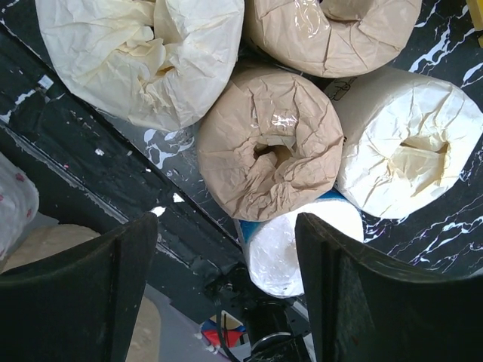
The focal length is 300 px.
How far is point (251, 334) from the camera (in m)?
0.40
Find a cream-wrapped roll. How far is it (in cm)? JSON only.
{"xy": [413, 127], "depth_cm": 21.4}
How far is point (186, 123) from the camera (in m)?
0.18
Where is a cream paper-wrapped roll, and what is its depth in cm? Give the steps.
Location: (270, 135)
Edges: (258, 220), (280, 70)
Size in pixels = sqrt((280 - 258)**2 + (220 - 70)**2) = 152 px
Real size ~ 10.3 cm
Distance from the camera = focal length * real size / size in pixels = 300 * 10.3 / 152 = 20.3 cm
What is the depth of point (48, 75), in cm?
26.0
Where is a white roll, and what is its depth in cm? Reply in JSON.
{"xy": [267, 241], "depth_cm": 24.3}
